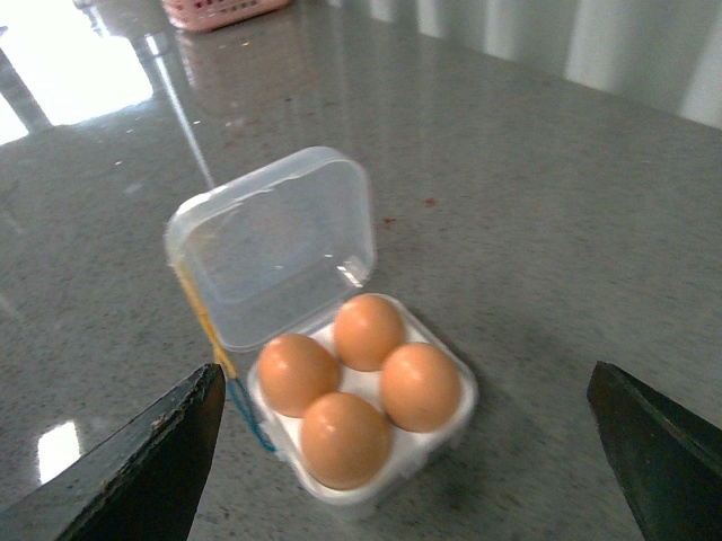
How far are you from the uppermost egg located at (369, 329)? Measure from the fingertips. Estimated at 5.7 inches.
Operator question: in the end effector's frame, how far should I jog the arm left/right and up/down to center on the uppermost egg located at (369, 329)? You'd move 0.2 inches to the left and 3.1 inches down.
